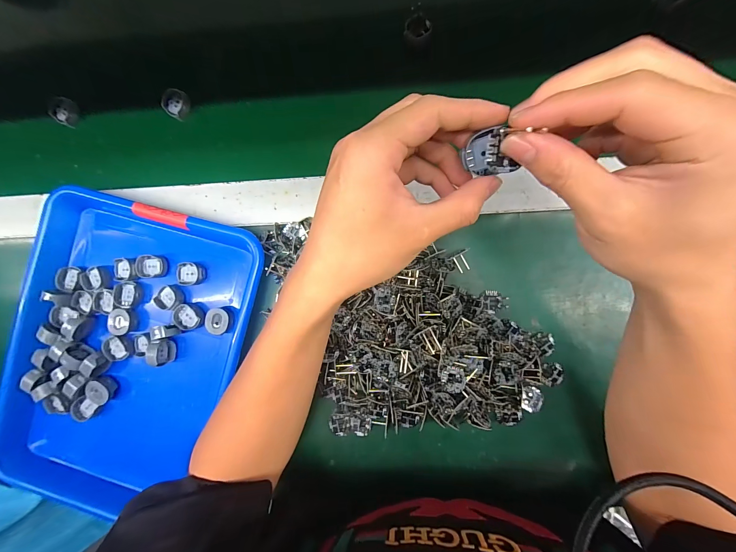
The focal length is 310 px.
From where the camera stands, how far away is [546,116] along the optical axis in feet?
0.444

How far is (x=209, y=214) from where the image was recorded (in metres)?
0.342

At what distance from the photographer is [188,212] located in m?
0.342

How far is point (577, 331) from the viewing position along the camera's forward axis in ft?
1.026

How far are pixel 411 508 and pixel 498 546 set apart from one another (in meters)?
0.077

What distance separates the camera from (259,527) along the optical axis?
0.220 m

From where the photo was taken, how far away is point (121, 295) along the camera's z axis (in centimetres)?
33.8

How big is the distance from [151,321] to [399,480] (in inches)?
13.08

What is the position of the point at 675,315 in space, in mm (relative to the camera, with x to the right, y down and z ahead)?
(158, 20, 159)

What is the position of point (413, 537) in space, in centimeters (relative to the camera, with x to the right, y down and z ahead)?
(3.4, 19.3, 22.9)

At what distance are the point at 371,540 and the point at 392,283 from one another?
20.3 centimetres

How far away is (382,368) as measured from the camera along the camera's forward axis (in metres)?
0.300

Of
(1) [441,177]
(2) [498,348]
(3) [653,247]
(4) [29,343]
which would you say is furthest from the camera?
(4) [29,343]

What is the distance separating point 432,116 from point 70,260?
0.422m

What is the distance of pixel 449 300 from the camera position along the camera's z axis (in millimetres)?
296

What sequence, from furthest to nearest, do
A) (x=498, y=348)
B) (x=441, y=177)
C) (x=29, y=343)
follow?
(x=29, y=343) → (x=498, y=348) → (x=441, y=177)

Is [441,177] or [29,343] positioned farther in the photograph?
[29,343]

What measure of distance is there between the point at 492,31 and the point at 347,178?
56.3 cm

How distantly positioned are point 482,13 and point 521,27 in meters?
0.068

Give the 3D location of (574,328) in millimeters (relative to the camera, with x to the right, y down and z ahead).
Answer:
(209, 53, 314)

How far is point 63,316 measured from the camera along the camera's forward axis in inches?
13.62

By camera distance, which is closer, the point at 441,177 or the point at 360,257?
the point at 360,257

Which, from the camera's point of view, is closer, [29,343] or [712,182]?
[712,182]
